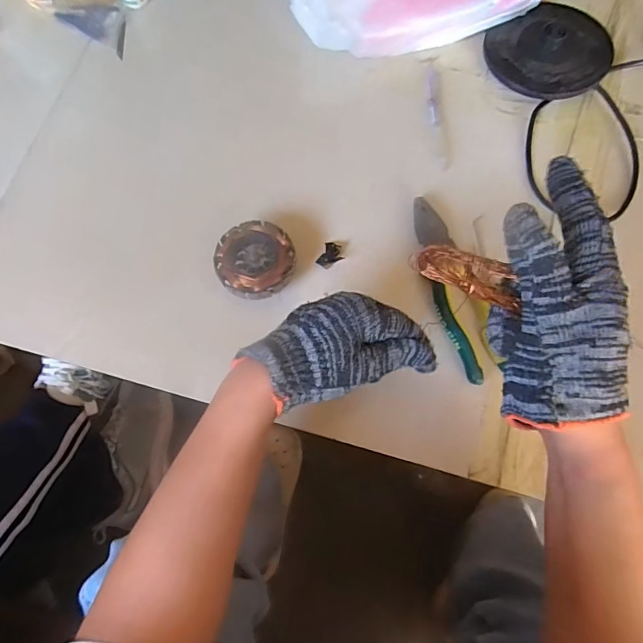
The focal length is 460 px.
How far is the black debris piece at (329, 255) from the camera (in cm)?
47.7
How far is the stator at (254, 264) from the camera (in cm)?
45.4
